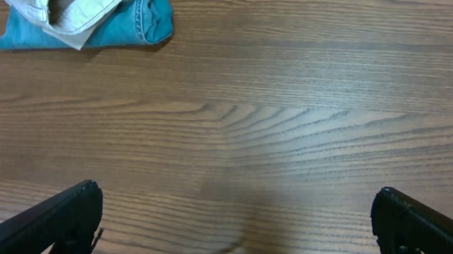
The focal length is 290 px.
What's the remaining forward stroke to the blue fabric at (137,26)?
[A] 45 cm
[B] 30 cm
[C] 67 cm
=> [B]
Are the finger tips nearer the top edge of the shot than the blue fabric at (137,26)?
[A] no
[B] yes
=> [A]
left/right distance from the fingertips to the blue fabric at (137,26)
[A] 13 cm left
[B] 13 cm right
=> [A]
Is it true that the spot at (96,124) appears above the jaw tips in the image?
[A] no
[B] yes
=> [B]
